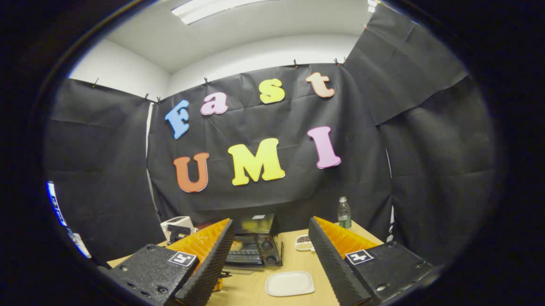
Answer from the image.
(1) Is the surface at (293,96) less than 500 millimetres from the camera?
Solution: Nope
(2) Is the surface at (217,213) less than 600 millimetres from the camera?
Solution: Nope
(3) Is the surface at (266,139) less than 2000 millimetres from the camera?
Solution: Yep
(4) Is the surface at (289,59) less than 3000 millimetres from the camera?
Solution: Yep
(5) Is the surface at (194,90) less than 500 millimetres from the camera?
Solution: Nope
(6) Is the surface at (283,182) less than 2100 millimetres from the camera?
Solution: Yep
